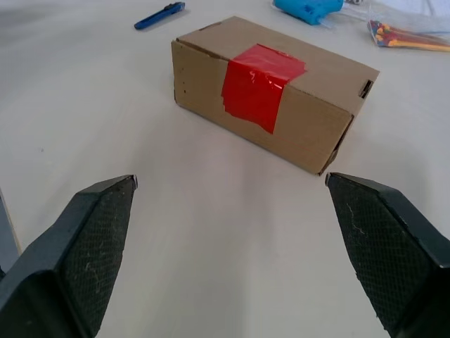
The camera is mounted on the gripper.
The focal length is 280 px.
teleop here, will the box fit between the pads at 40 millimetres open?
Answer: no
real length of the box? No need to be exact.
Answer: 149 millimetres
